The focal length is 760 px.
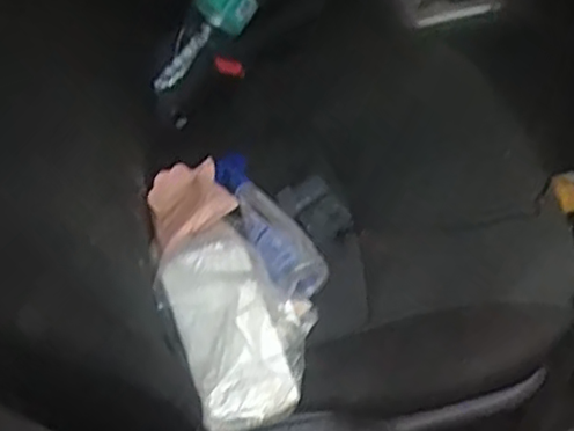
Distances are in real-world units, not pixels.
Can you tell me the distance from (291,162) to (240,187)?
0.07 meters

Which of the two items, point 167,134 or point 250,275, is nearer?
point 250,275

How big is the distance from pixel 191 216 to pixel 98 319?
0.29 meters

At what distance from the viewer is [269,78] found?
1014 millimetres

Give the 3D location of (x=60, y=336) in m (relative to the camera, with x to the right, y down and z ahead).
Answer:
(-0.178, 0.095, 0.590)

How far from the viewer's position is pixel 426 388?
0.82 meters

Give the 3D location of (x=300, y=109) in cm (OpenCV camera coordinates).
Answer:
(1.7, -13.8, 99.1)

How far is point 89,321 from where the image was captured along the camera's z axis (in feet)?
2.00

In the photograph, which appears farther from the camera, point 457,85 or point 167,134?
point 167,134

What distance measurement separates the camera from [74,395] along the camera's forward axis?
24.55 inches

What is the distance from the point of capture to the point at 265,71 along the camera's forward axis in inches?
40.04

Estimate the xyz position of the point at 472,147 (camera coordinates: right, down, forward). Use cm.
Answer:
(21.6, -7.9, 88.7)

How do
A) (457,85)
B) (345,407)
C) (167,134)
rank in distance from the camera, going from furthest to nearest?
(167,134) → (457,85) → (345,407)

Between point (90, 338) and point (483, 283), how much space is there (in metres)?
0.42

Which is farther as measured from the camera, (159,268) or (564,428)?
(564,428)

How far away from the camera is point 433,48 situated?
939 millimetres

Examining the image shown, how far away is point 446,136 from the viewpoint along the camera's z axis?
897 millimetres

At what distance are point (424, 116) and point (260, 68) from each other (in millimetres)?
237

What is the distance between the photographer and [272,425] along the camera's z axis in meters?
0.81

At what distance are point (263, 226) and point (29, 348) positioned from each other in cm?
37.5

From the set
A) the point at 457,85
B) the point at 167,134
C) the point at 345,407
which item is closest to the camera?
the point at 345,407

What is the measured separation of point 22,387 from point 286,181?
1.495 feet

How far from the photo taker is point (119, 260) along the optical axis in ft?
2.68
